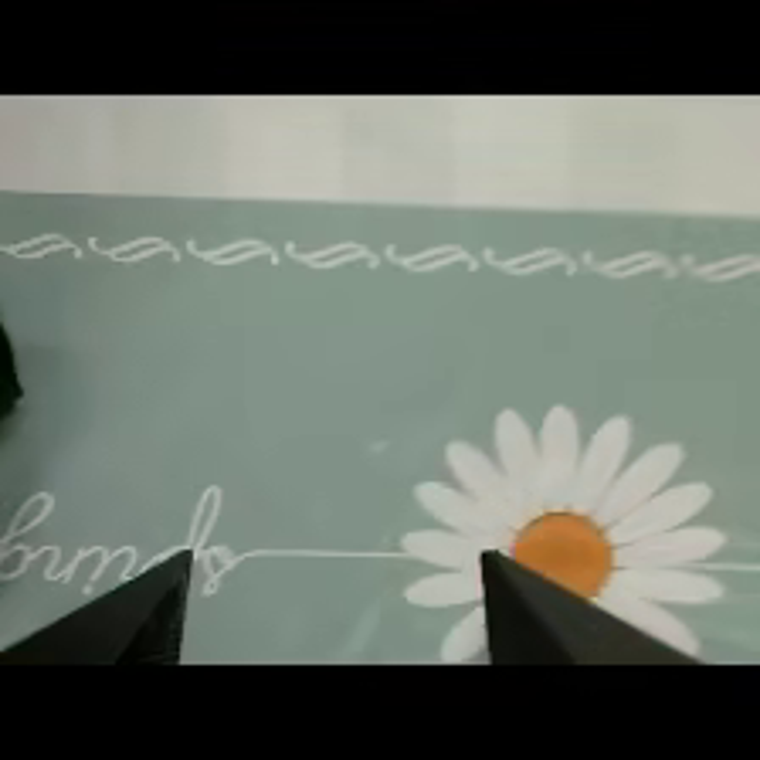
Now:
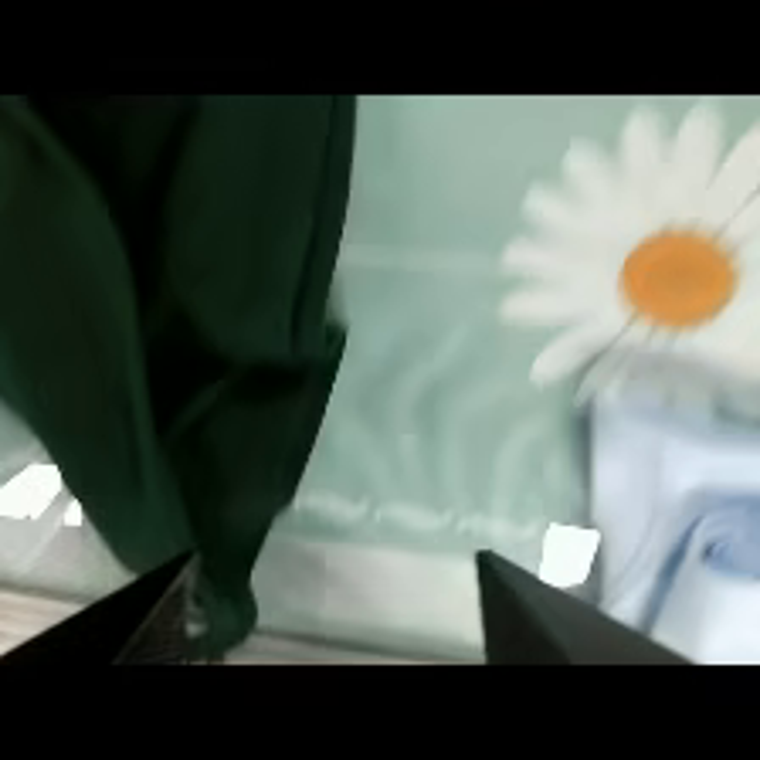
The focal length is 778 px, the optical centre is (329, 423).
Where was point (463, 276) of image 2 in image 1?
[380, 571]
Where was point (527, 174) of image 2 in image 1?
[432, 479]
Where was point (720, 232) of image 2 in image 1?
[605, 524]
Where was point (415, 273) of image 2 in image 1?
[335, 569]
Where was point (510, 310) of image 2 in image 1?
[427, 600]
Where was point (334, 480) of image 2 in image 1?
out of view
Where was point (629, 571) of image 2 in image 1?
out of view
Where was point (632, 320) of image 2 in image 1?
hidden
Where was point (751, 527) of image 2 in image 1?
out of view
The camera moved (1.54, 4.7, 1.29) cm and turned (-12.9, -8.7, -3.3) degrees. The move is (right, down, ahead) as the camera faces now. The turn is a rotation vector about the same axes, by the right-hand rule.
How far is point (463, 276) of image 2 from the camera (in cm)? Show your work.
In image 1: (380, 571)
Lens distortion: small
Without the rotation = (380, 571) rotated by (12.9, 8.7, 3.3) degrees = (496, 401)
Disparity in y = 401 - 276 = 125 px
Pixels from centre = 401 - 423 = -22 px
Depth = (focal length · move down - pixels from centre · move ahead) / disparity = (778 · 4.7 - (-22) · 1.29) / 125 = (3656.6 - (-28.38)) / 125 = 3684.98 / 125 = 29.5 cm
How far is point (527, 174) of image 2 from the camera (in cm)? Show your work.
In image 1: (432, 479)
Lens distortion: small
Without the rotation = (432, 479) rotated by (12.9, 8.7, 3.3) degrees = (559, 311)
Disparity in y = 311 - 174 = 137 px
Pixels from centre = 311 - 423 = -112 px
Depth = (focal length · move down - pixels from centre · move ahead) / disparity = (778 · 4.7 - (-112) · 1.29) / 137 = (3656.6 - (-144.48)) / 137 = 3801.08 / 137 = 27.7 cm
